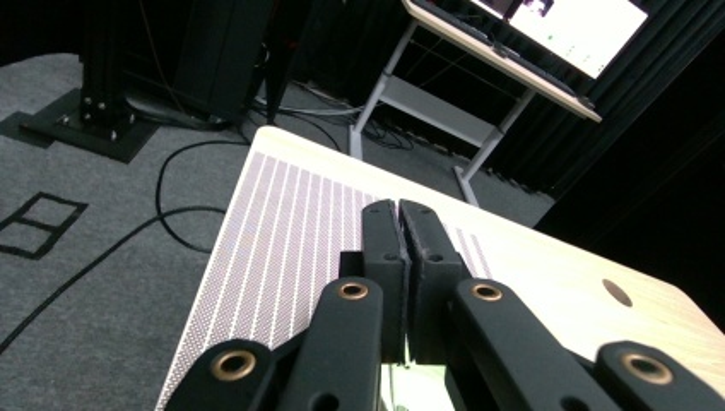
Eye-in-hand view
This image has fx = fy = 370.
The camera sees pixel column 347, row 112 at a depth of 2.151 m.
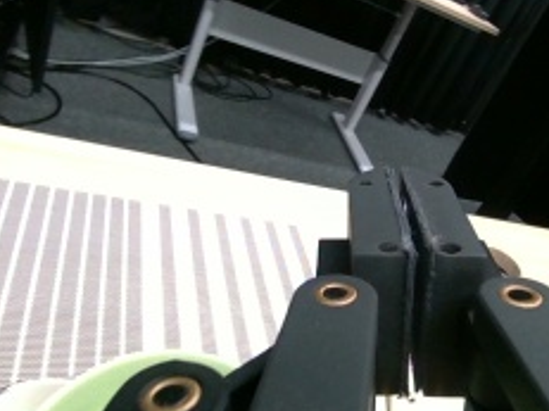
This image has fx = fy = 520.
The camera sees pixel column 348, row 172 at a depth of 2.085 m.
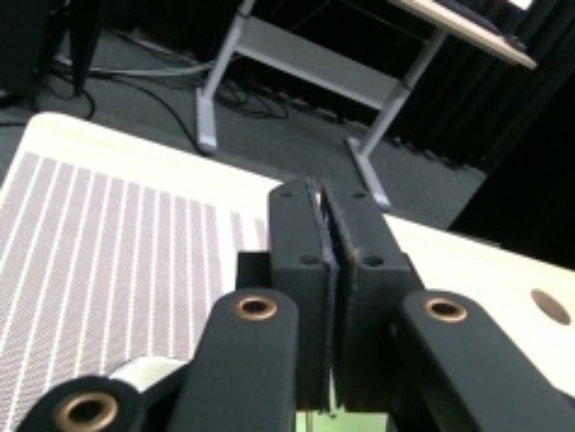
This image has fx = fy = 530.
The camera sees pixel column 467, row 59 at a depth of 2.479 m.
